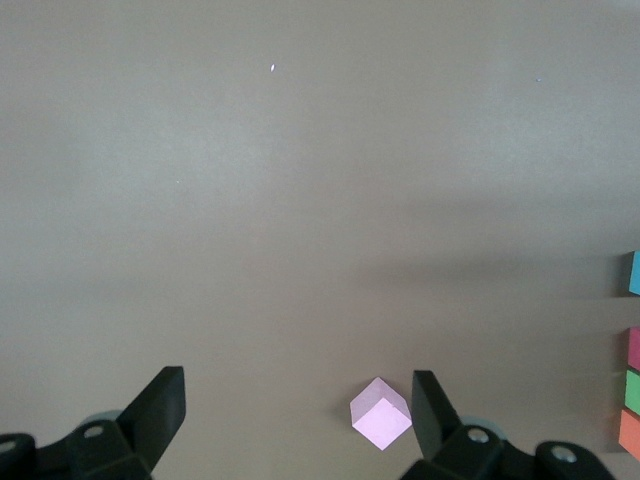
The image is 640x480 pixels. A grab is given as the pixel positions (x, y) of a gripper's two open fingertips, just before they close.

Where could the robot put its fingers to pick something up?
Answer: [[350, 421], [407, 402]]

